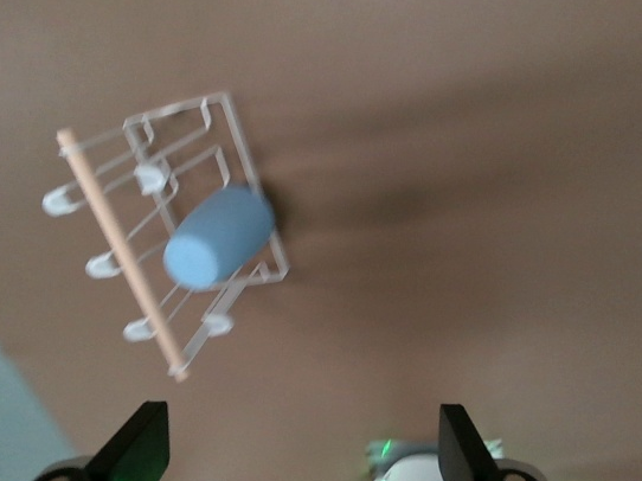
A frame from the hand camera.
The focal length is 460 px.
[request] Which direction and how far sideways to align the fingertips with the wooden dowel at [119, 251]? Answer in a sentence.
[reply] The lateral move that lines the hand up with the wooden dowel at [119, 251] is 17.9 cm to the left.
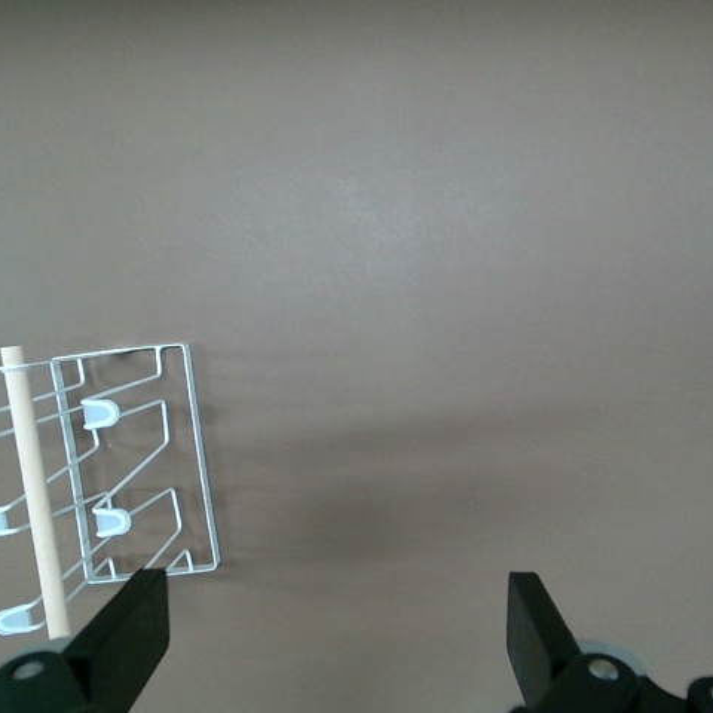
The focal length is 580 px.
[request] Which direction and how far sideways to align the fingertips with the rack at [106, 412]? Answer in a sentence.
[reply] The lateral move that lines the hand up with the rack at [106, 412] is 17.8 cm to the left.
